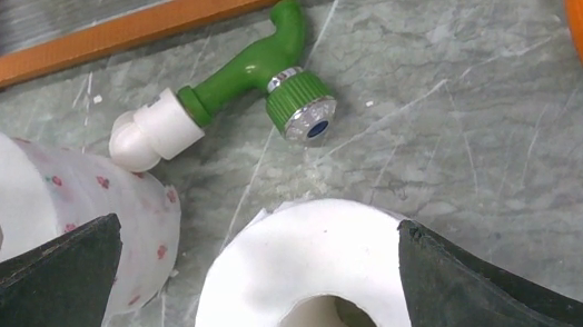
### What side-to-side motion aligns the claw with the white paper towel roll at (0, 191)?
Left: 12.8 centimetres.

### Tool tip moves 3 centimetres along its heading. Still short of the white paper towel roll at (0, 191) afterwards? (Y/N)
Y.

